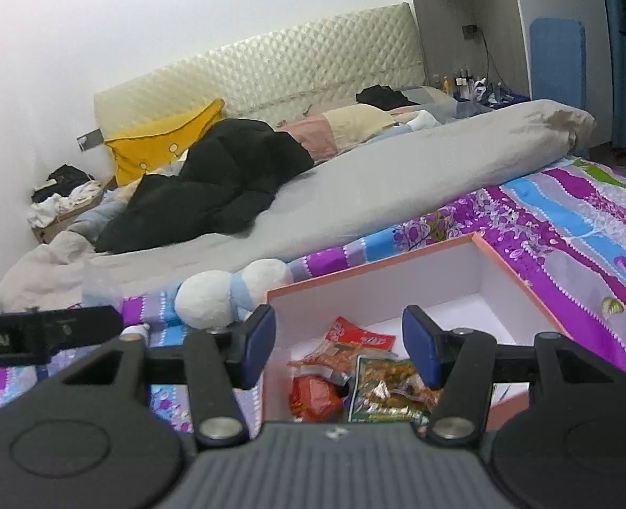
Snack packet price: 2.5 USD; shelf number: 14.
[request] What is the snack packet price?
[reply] 2.5 USD
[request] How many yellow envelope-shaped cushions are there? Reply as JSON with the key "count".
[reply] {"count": 1}
[request] How far into the scene is the spot at pixel x=545, y=24, counting from the camera?
[reply] 138.5 centimetres
[request] Which has the lower depth value, the pink-rimmed box at x=508, y=273 or the white-and-blue plush toy at x=225, y=294?
[reply] the pink-rimmed box
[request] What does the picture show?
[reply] A robot gripper is in front of an open box holding a few food packets, on a bed with a floral cover, rumpled bedding and a padded headboard.
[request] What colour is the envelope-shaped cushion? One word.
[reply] Yellow
